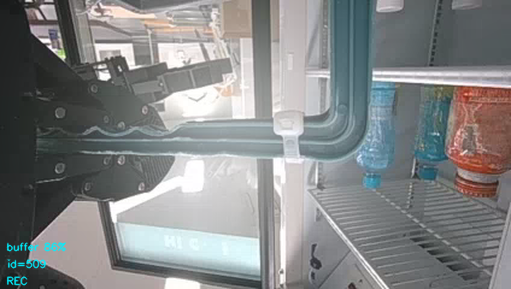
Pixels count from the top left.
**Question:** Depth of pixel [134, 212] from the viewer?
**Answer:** 76.4 centimeters.

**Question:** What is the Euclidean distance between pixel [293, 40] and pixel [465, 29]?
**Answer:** 35.4 centimeters.

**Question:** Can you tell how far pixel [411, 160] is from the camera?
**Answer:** 69.4 centimeters.

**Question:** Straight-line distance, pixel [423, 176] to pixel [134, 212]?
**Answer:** 74.4 centimeters.

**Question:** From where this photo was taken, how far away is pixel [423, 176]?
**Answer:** 49.8 centimeters.

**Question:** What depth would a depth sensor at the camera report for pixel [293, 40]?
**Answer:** 55.4 centimeters.

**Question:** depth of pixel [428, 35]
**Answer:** 58.2 centimeters.

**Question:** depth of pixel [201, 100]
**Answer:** 67.0 centimeters.

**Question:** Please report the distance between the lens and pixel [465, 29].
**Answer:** 53.3 centimeters.

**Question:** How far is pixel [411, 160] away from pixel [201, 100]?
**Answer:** 57.8 centimeters.

